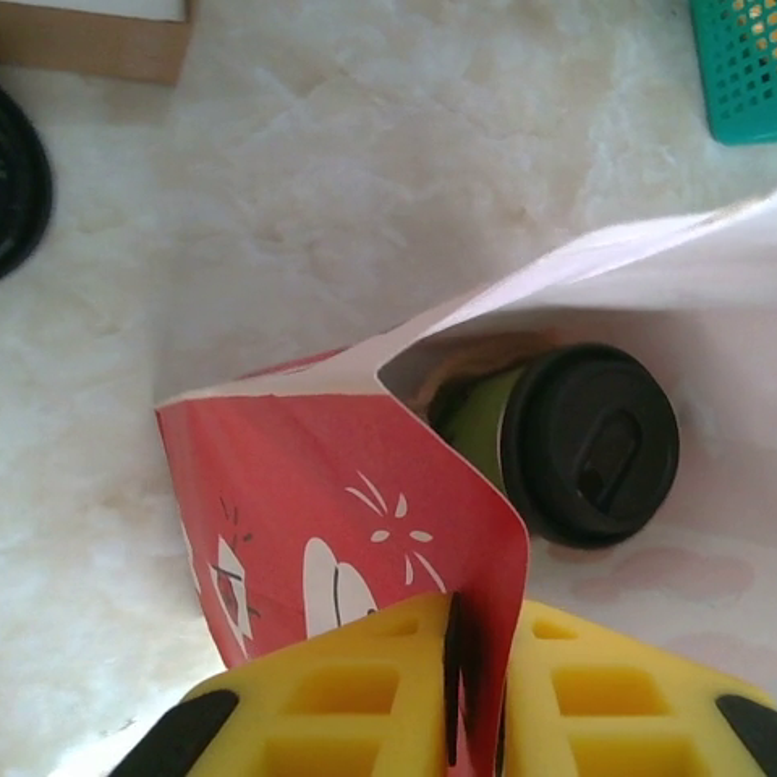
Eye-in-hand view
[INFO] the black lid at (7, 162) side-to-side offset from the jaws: Left 178 mm.
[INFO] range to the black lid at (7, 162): 238 mm.
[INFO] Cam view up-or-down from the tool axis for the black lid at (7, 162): Up.
